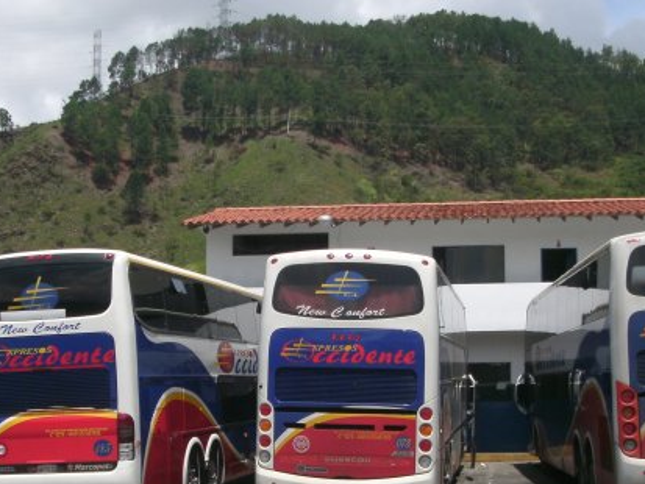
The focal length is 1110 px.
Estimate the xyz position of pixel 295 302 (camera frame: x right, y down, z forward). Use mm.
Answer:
(-335, 759, 13990)

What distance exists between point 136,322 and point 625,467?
6.34 meters

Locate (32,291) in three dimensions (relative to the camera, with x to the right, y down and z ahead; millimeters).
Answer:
(-3675, 624, 14098)

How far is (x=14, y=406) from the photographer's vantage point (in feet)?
46.3

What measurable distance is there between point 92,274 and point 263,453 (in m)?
3.11

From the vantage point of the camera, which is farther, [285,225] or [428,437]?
[285,225]

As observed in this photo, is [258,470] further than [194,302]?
No

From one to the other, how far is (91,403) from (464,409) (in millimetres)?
8370

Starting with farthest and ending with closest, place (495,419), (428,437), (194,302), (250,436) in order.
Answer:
(495,419)
(250,436)
(194,302)
(428,437)

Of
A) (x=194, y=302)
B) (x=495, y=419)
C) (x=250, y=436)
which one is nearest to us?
(x=194, y=302)

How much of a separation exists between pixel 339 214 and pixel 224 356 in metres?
15.5

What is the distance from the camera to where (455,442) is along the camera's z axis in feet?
58.0

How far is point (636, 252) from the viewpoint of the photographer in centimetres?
1367

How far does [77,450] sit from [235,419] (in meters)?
5.25

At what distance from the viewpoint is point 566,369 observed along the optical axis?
1781 centimetres

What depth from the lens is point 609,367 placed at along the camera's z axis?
13.9 meters

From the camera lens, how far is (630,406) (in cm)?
1360

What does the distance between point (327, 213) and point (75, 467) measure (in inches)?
807

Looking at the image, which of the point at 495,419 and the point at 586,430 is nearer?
the point at 586,430

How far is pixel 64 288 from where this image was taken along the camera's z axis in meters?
14.0

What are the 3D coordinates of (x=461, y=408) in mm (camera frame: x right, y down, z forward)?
(2401, 2873, 19077)

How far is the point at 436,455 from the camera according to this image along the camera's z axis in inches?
539

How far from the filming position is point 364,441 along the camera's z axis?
13630 mm
